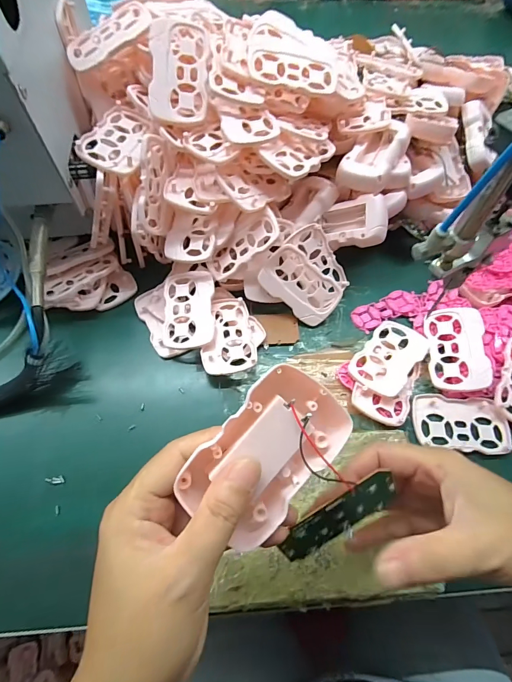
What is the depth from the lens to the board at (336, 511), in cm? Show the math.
Edge pixels: (280, 551), (393, 482)
True span across the view ≈ 7.4 cm
Span in the image = √((393 − 280)² + (551 − 482)²) = 132 px
Focal length ≈ 350 px
Depth = focal length × true span ÷ span in the image = 350 × 7.4 ÷ 132 = 19.6 cm
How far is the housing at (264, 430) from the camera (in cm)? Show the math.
Edge pixels: (307, 374), (191, 516)
True span across the view ≈ 9.4 cm
Span in the image = √((307 − 191)² + (516 − 374)²) = 183 px
Depth = focal length × true span ÷ span in the image = 350 × 9.4 ÷ 183 = 18.0 cm
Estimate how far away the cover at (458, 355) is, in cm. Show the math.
Edge pixels: (458, 307), (458, 392)
True span across the view ≈ 8.7 cm
Span in the image = 392 − 307 = 85 px
Depth = focal length × true span ÷ span in the image = 350 × 8.7 ÷ 85 = 35.8 cm
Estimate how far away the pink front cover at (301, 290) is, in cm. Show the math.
Edge pixels: (268, 259), (332, 312)
True span across the view ≈ 9.0 cm
Span in the image = √((332 − 268)² + (312 − 259)²) = 83 px
Depth = focal length × true span ÷ span in the image = 350 × 9.0 ÷ 83 = 38.0 cm
